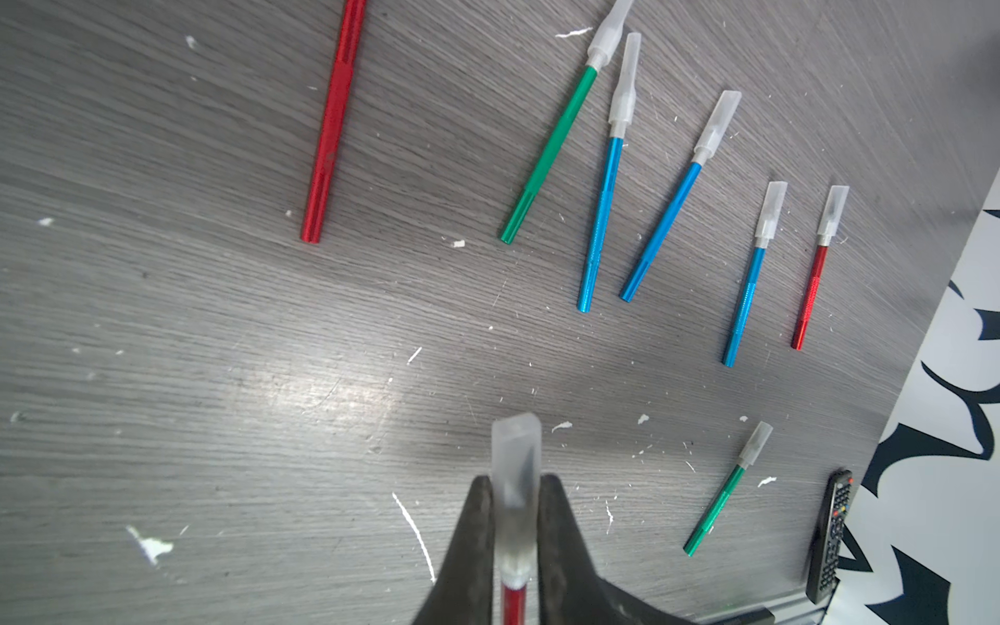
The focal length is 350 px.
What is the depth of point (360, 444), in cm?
17.5
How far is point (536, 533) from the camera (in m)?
0.08
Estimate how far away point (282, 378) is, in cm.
15.3
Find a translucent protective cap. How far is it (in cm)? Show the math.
Pixel: (751, 450)
Edge pixels: (741, 466), (767, 423)
Size in pixels = sqrt((767 - 741)^2 + (466 - 423)^2) = 50 px
Real size ≈ 4.7 cm
Depth = focal length * real size / size in pixels = 350 * 4.7 / 50 = 32.9 cm
